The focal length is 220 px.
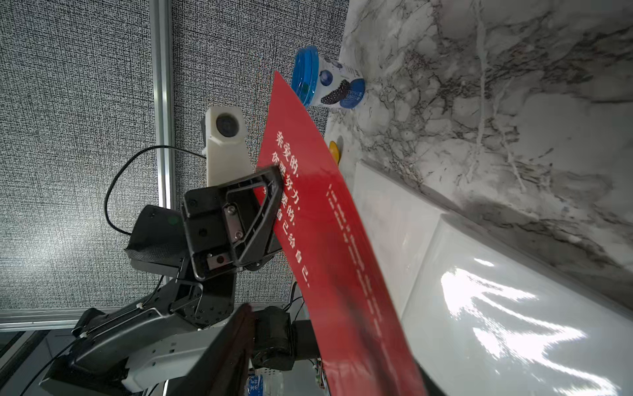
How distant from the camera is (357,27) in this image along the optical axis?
16.85 inches

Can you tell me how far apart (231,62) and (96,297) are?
752mm

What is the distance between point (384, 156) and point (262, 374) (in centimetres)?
86.2

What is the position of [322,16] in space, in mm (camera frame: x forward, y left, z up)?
(543, -36, 401)

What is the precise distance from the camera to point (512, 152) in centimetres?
15.9

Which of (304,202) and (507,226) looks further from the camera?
(507,226)

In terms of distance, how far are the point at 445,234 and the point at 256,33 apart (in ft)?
1.857

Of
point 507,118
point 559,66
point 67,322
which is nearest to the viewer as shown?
point 559,66

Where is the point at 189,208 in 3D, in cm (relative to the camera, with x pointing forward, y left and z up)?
(16.8, 9.0, -1.1)

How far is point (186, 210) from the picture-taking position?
16.9 centimetres

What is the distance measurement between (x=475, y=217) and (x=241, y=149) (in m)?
0.209

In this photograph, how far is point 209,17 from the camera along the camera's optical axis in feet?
1.617

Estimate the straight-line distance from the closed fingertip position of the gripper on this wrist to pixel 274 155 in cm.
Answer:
8.6

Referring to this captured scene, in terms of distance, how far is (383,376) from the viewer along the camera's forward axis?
0.066m

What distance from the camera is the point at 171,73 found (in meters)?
0.506

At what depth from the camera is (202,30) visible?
1.634ft

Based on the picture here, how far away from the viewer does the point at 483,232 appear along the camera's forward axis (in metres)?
0.167

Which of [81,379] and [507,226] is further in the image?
[81,379]

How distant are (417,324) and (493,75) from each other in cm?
20.7

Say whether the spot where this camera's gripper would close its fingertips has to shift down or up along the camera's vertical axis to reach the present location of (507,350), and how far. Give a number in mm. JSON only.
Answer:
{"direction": "down", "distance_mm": 40}

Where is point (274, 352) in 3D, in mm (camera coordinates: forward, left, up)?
(388, 59, -262)

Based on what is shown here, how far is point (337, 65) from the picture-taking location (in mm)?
367

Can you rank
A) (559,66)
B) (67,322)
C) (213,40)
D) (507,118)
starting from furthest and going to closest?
(67,322), (213,40), (507,118), (559,66)

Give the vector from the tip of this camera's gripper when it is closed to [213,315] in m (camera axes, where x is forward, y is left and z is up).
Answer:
(0.177, 0.117, -0.092)

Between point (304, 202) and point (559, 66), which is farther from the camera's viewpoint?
point (559, 66)

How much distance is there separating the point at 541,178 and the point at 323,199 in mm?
151

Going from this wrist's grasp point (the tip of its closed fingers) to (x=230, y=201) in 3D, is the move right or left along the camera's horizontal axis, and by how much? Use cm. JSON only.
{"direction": "left", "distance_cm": 6.1}
